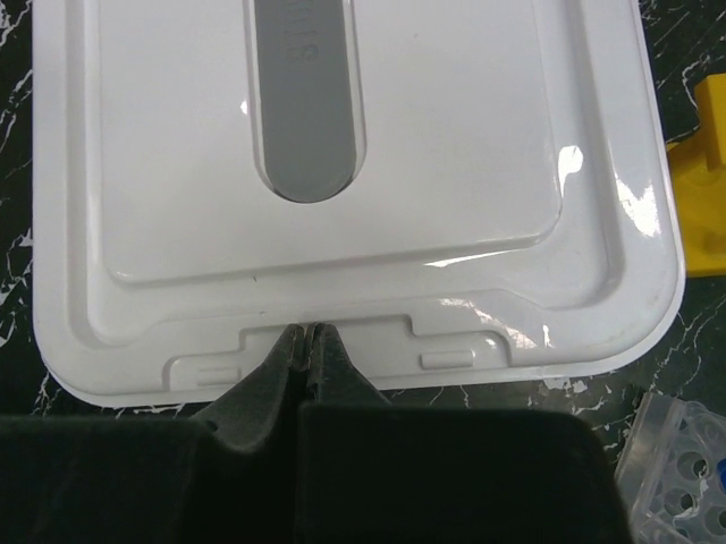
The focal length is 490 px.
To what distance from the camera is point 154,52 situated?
168 millimetres

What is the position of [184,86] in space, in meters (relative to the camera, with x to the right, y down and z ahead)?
(-0.061, -0.064, 0.166)

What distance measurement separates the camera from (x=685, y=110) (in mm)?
299

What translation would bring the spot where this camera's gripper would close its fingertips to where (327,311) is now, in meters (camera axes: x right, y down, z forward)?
(0.006, -0.007, 0.004)

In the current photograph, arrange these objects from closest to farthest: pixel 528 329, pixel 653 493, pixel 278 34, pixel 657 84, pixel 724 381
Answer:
pixel 528 329, pixel 278 34, pixel 653 493, pixel 724 381, pixel 657 84

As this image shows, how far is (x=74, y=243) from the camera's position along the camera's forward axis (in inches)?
6.44

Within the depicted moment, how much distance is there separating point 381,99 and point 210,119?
0.189 ft

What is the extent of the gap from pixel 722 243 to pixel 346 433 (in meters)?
0.296

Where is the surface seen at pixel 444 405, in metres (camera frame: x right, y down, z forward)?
(0.047, 0.079, 0.292)

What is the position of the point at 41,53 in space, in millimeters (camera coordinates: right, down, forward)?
(-118, -80, 173)

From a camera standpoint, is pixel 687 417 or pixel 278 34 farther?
pixel 687 417

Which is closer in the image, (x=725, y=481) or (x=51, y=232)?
(x=51, y=232)

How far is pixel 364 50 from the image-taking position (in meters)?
0.161

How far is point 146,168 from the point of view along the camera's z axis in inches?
6.44

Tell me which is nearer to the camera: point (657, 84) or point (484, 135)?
point (484, 135)

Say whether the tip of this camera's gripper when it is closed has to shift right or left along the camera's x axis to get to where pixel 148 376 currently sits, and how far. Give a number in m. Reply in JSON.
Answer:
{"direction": "left", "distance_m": 0.053}

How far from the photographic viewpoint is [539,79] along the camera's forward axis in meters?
0.155

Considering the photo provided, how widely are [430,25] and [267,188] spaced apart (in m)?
0.074

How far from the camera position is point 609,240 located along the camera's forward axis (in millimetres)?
147

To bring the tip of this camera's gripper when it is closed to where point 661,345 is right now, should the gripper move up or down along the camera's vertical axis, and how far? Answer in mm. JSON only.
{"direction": "down", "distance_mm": 23}

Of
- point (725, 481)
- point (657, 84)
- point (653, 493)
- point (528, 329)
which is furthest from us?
point (657, 84)

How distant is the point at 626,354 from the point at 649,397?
15.8 centimetres

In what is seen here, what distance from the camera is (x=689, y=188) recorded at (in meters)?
0.278

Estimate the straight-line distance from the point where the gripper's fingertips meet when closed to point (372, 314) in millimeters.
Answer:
20

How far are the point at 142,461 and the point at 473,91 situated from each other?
5.93 inches

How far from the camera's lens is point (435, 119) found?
156 mm

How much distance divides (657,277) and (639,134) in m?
0.042
